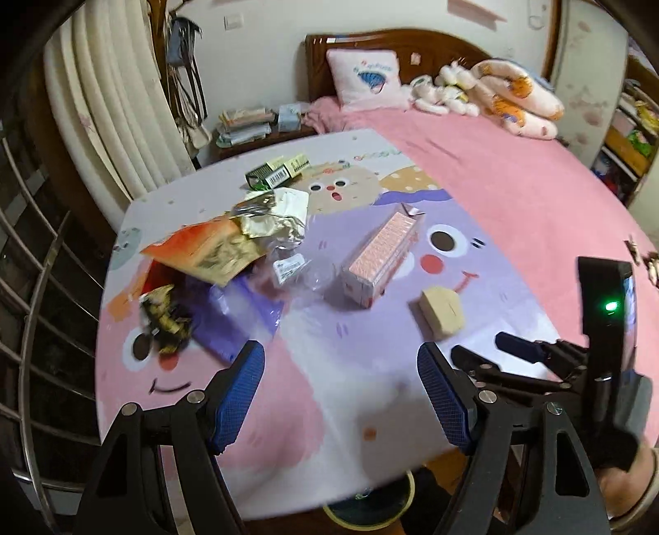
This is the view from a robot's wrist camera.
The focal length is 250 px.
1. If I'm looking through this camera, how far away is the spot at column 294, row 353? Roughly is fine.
roughly 0.26 m
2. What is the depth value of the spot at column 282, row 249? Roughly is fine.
roughly 0.32 m
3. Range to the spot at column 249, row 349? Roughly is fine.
roughly 0.10 m
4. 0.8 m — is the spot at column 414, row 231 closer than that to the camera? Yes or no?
yes
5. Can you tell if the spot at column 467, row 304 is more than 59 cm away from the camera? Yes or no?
no
